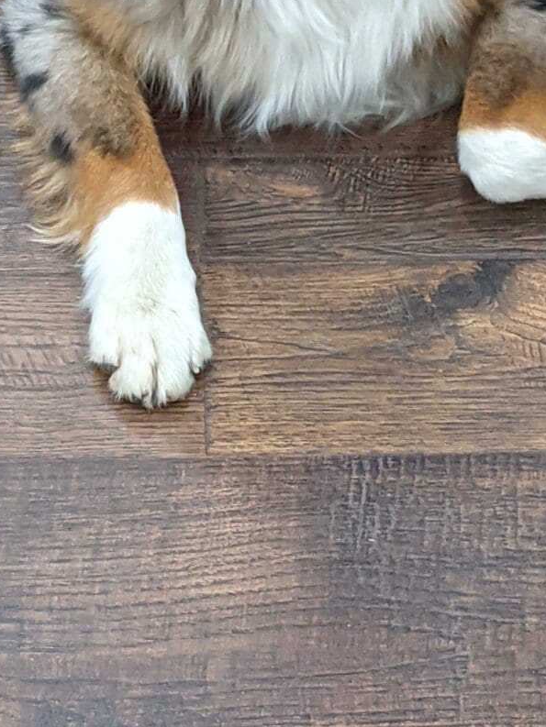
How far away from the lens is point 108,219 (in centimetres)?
275

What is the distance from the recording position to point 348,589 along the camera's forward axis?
96.7 inches

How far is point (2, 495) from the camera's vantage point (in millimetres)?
2577

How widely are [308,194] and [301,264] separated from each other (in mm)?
163

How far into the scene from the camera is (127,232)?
2.73m

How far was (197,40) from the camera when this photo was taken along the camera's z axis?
9.57ft

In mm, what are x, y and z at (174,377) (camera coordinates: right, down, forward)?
(-151, 20, 2631)

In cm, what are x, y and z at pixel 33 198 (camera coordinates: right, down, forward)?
(-41, -28, 290)

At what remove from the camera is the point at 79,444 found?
2625mm

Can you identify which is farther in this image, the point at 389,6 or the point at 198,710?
the point at 389,6

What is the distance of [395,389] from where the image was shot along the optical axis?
2.66 m

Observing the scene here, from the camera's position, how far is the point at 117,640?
243 cm

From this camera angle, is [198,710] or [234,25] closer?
[198,710]

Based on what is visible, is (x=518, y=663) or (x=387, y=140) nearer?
(x=518, y=663)

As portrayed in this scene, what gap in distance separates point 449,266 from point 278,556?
0.61 meters

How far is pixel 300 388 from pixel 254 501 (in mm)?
217

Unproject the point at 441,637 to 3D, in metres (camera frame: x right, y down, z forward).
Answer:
(0.24, 0.39, 2.41)

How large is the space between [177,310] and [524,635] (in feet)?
2.44

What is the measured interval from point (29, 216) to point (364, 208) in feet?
1.88

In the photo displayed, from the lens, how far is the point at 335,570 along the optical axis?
2.47m

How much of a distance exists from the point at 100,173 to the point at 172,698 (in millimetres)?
905
